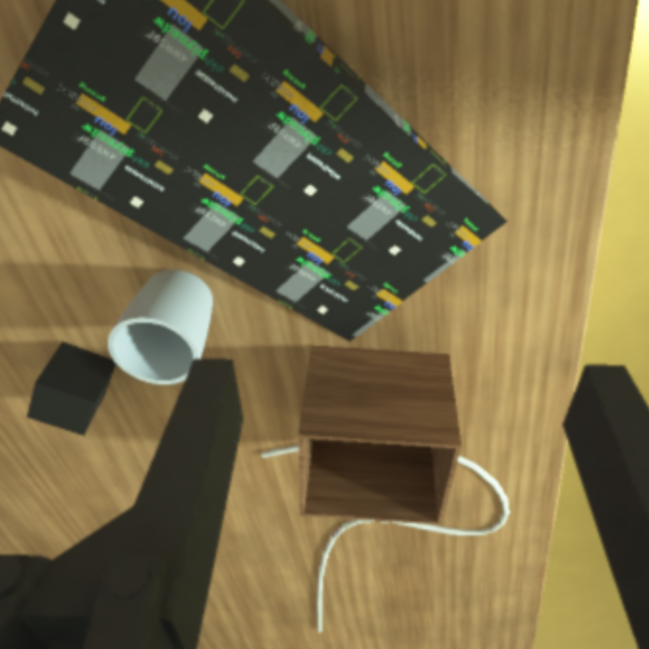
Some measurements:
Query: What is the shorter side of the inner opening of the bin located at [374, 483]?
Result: About 7.2cm.
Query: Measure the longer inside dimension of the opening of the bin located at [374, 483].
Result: About 8.2cm.
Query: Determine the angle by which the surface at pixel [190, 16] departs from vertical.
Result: About 80°.
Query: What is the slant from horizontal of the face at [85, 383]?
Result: About 90°.
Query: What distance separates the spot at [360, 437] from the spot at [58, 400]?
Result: About 18.9cm.
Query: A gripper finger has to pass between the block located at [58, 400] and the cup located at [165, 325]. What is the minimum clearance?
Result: About 5.2cm.
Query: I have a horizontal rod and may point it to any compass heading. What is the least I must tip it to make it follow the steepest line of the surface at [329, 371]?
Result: About 90°.
